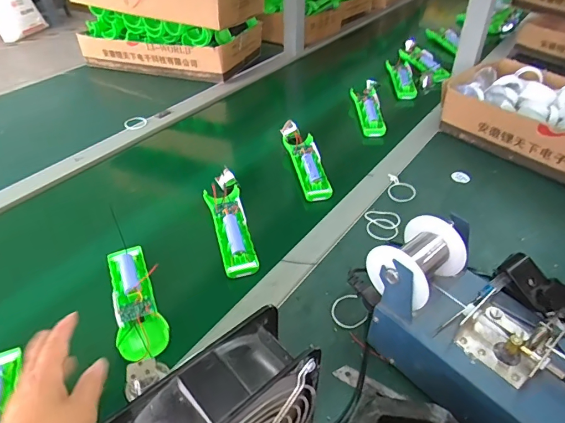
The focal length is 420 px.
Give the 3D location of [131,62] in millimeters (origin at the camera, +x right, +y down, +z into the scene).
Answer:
(-382, -377, 1058)

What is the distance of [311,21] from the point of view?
1.149m

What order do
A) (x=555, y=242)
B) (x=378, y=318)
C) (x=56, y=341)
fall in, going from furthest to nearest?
(x=555, y=242) > (x=378, y=318) > (x=56, y=341)

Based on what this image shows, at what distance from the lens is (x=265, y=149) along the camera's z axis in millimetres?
1206

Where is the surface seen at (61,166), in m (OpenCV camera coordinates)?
(-0.395, -0.080, 0.750)

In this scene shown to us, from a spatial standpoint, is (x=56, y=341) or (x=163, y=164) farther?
(x=163, y=164)

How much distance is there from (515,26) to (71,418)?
1.562m

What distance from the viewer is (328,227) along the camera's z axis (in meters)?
0.572

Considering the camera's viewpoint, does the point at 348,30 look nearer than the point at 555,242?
No

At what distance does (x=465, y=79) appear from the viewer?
79.8cm

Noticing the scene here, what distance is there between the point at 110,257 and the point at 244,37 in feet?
2.267

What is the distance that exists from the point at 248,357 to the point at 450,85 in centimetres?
65.5

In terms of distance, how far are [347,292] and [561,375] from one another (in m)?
0.221

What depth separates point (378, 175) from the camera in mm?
693

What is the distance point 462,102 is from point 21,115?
1.020 metres

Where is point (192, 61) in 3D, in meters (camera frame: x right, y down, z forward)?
(-0.210, -0.351, 0.979)

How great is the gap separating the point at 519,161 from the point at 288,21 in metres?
0.684

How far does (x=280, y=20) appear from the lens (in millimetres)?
1169

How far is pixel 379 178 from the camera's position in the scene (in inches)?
27.10

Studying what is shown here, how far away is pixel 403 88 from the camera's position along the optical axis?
94.7 cm

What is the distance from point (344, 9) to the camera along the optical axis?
128.6 cm

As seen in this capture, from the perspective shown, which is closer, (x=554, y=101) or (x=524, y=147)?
(x=524, y=147)

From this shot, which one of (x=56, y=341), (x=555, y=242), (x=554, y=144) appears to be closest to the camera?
(x=56, y=341)
